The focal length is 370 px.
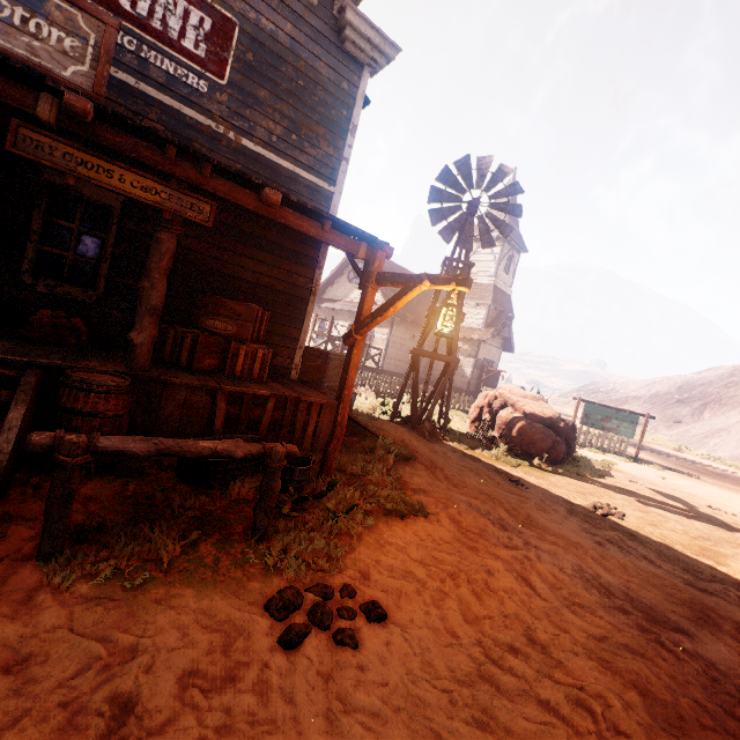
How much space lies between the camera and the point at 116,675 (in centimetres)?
195

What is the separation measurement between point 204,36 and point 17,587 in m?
7.70

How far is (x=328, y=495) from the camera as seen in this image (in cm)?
466

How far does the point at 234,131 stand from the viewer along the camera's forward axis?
646cm

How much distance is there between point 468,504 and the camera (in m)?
5.96

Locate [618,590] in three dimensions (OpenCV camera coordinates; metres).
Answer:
(2.88, 2.56, 4.30)

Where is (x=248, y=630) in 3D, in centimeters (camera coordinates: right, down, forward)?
(-81, 173, 245)

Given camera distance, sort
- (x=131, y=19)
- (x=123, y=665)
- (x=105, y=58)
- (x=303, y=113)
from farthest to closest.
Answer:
1. (x=303, y=113)
2. (x=131, y=19)
3. (x=105, y=58)
4. (x=123, y=665)

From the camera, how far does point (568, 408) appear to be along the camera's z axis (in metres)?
59.8

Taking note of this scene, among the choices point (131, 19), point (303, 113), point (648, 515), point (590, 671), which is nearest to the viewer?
point (590, 671)

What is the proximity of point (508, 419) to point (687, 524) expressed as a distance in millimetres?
4879

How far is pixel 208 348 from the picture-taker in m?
5.91

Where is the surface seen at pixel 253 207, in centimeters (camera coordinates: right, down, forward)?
(-154, -216, 491)

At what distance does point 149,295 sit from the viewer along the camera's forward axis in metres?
4.62

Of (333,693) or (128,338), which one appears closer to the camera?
(333,693)

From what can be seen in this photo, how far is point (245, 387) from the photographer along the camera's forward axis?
543 centimetres

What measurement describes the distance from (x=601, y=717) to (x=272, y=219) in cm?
589

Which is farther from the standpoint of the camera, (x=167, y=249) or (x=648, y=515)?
(x=648, y=515)

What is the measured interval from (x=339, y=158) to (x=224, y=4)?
9.40ft

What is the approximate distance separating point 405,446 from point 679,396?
2473 inches

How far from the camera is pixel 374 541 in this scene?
158 inches

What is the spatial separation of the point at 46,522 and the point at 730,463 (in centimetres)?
4607
